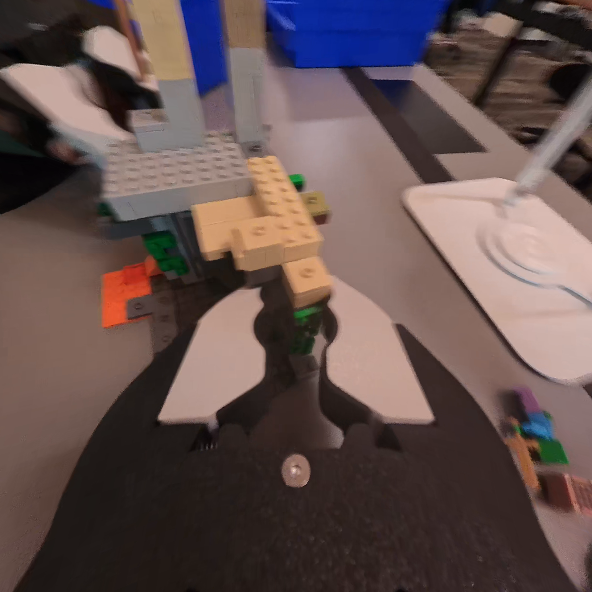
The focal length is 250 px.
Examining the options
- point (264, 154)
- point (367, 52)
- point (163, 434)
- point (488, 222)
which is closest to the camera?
point (163, 434)

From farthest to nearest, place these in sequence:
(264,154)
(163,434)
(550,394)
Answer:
(550,394) → (264,154) → (163,434)

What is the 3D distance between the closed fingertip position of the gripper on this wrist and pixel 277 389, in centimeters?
7.0

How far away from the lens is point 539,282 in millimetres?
218

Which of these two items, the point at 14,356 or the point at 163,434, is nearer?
the point at 163,434

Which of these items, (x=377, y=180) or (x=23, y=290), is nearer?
(x=23, y=290)

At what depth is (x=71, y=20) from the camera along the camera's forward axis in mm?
161

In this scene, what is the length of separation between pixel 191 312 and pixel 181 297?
16mm

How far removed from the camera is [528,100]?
2.421m

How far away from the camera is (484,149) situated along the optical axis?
35.5 centimetres

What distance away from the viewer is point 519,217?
267mm

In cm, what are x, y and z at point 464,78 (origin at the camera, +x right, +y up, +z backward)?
(178.0, 230.3, -262.9)

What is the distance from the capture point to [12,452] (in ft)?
0.440

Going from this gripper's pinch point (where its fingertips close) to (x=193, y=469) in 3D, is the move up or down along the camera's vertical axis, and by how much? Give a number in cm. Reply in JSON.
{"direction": "down", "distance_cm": 4.3}

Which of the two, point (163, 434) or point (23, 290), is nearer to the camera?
point (163, 434)

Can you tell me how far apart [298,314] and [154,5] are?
127 millimetres

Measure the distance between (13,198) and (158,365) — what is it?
0.280 m

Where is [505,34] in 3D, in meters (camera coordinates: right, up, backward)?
(2.987, 3.739, -3.546)

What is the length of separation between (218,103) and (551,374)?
0.494 metres

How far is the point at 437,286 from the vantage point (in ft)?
0.715

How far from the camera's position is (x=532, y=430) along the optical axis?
148 mm

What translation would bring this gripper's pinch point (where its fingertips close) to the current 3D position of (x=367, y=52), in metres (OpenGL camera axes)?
(0.138, 0.459, -0.334)

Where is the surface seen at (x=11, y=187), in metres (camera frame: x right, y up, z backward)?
(-0.257, 0.097, -0.224)

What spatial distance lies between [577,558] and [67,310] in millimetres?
340

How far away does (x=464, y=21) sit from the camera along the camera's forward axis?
351.8cm

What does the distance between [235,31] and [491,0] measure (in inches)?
167.45

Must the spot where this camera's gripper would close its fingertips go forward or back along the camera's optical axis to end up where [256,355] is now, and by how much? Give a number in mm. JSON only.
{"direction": "back", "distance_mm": 64}
